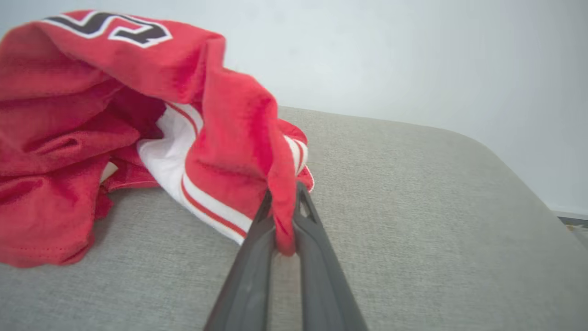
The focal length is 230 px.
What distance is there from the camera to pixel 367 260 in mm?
166

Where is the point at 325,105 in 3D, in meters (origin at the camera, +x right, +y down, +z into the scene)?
(0.070, -0.180, 0.517)

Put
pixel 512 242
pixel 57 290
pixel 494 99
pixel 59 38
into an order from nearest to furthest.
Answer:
pixel 59 38
pixel 57 290
pixel 512 242
pixel 494 99

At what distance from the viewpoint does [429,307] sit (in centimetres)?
14.7

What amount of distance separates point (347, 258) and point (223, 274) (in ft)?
0.29

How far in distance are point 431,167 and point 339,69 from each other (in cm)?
30.3

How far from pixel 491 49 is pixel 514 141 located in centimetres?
25.1

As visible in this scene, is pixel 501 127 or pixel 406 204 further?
pixel 501 127

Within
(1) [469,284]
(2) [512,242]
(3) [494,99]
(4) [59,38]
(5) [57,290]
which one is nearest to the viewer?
(4) [59,38]

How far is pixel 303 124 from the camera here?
1.027 feet

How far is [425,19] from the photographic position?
402 mm

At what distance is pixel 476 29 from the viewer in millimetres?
403

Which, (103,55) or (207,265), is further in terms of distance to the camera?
(207,265)

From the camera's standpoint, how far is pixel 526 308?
154 mm

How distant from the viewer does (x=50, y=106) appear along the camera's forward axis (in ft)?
0.40

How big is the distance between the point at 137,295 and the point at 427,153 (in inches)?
13.29

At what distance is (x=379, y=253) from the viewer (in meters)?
0.17

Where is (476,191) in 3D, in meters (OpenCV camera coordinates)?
(0.205, 0.009, 0.248)

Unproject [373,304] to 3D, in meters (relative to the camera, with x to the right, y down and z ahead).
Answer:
(0.051, 0.079, 0.145)

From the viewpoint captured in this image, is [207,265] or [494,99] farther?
[494,99]

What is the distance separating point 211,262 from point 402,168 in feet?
0.73

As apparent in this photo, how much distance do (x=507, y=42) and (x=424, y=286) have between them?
537 mm

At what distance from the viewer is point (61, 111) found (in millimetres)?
126
